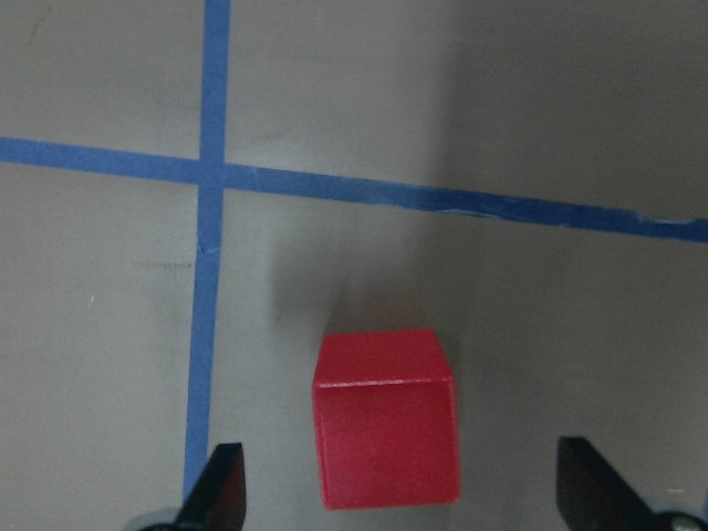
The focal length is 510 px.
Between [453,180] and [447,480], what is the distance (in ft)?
0.374

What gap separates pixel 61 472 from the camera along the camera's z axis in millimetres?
232

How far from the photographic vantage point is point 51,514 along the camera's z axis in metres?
0.236

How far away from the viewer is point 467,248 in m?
0.210

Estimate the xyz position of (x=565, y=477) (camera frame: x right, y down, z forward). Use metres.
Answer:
(0.057, 0.057, 0.140)

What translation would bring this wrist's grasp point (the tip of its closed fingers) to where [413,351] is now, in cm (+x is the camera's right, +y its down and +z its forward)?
(0.9, -2.5, 3.6)

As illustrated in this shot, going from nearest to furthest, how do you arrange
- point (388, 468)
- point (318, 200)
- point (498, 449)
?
point (388, 468) → point (318, 200) → point (498, 449)

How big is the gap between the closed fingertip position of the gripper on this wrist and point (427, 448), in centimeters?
2.9

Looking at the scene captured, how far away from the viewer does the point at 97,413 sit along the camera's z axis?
226mm

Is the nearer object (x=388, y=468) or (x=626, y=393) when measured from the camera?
(x=388, y=468)

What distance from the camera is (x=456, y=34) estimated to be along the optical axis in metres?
0.195

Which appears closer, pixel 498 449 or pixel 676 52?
pixel 676 52

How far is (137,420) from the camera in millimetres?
227

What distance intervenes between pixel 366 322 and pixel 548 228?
3.30 inches

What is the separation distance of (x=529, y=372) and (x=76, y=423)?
0.200m

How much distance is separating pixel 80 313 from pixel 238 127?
0.104 meters

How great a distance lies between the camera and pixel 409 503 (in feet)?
0.623

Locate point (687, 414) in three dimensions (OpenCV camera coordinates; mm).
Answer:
(145, 65, 225)

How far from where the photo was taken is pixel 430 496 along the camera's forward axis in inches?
7.44

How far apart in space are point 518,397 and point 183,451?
15.0cm

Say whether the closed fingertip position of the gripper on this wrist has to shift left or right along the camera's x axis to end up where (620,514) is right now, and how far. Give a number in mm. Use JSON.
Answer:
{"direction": "right", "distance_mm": 44}

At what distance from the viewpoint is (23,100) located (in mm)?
200

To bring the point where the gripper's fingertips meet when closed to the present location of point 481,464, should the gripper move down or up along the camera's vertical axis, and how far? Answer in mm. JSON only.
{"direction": "down", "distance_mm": 31}

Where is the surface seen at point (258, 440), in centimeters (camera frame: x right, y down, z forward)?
(-4.4, 7.7, 22.9)

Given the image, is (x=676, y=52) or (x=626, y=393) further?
(x=626, y=393)

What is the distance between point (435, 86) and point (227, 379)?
14.9 centimetres

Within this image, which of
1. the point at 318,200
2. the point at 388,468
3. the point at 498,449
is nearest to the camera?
the point at 388,468
